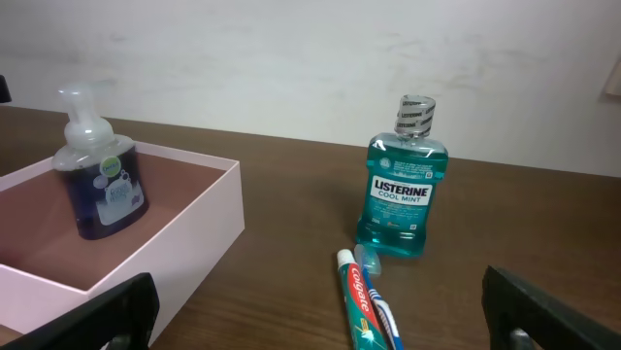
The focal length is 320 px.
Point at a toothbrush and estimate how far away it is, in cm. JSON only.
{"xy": [380, 304], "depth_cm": 28.0}
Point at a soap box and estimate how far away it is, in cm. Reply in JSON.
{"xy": [61, 268], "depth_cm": 32.1}
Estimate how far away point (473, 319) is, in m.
0.29
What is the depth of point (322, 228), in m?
0.40
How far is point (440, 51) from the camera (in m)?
0.52
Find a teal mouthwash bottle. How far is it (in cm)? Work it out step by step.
Position in the image: (408, 157)
Edges: (366, 165), (437, 183)
Span in pixels = sqrt((437 - 366)^2 + (183 - 165)^2) = 73 px
True span ≈ 7.1 cm
Depth = focal length * true span / span in pixels = 320 * 7.1 / 73 = 31.1 cm
